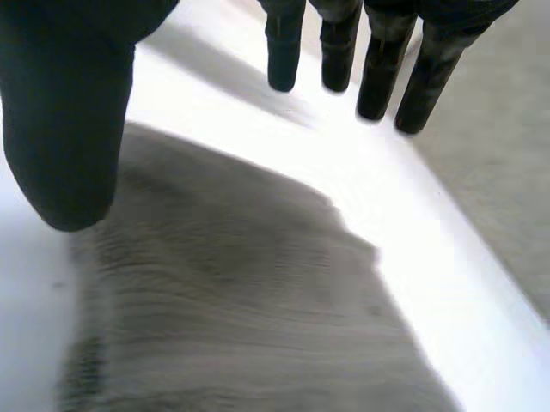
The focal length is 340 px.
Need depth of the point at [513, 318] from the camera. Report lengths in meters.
About 0.502m from the camera.
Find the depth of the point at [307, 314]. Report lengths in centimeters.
That's 32.9cm.
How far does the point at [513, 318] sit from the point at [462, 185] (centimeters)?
It comes to 27.1cm.
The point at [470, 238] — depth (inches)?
23.7in from the camera.
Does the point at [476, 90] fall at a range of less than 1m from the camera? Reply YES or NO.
YES.
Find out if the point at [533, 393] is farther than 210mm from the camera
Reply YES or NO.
YES.
